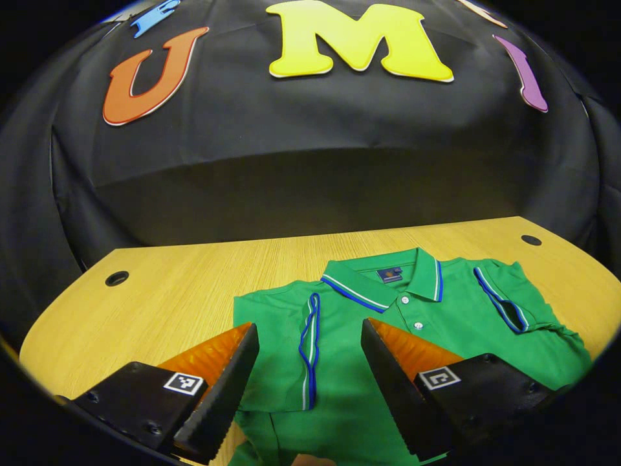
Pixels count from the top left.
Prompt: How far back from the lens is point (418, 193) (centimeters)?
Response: 34.5 cm

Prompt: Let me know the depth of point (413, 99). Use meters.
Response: 0.259 m

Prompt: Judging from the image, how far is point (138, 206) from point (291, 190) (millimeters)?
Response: 328 mm

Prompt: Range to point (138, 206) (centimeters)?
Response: 32.2 cm

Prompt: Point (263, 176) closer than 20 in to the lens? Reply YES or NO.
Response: YES

